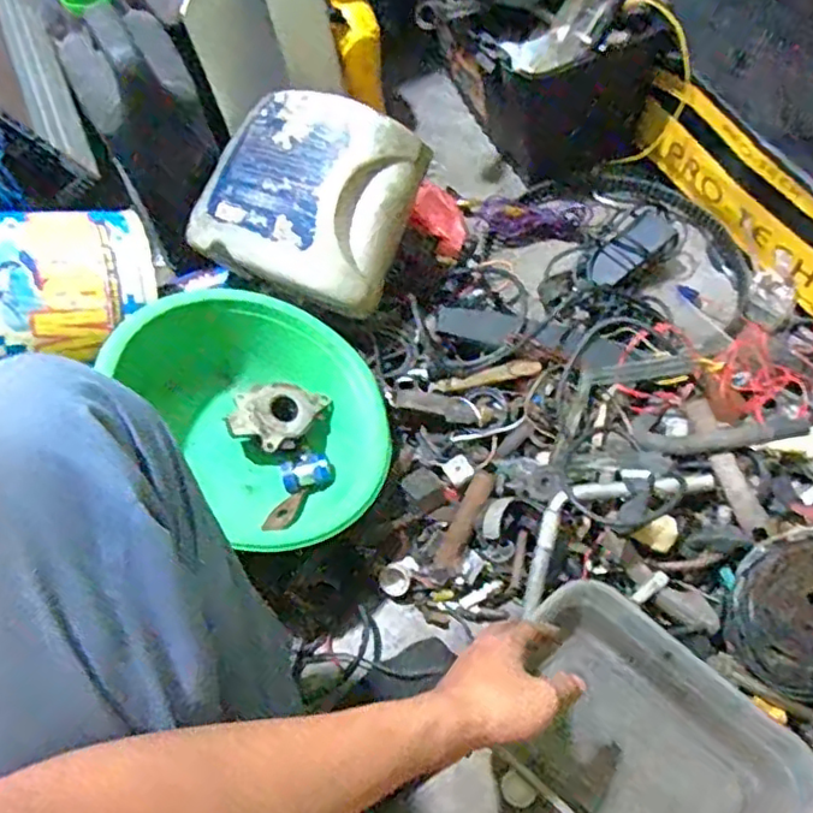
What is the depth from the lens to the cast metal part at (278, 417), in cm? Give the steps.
Edges: (226, 417), (320, 416)
True span across the view ≈ 9.8 cm
Span in the image = sqrt((320 - 226)^2 + (417 - 416)^2) = 94 px
Focal length ≈ 710 px
Distance = focal length * true span / span in the image = 710 * 9.8 / 94 = 74.0 cm
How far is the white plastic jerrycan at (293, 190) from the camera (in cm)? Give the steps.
Edges: (219, 157), (403, 235)
True span across the view ≈ 21.8 cm
Span in the image = sqrt((403 - 219)^2 + (235 - 157)^2) = 200 px
Distance = focal length * true span / span in the image = 710 * 21.8 / 200 = 77.4 cm
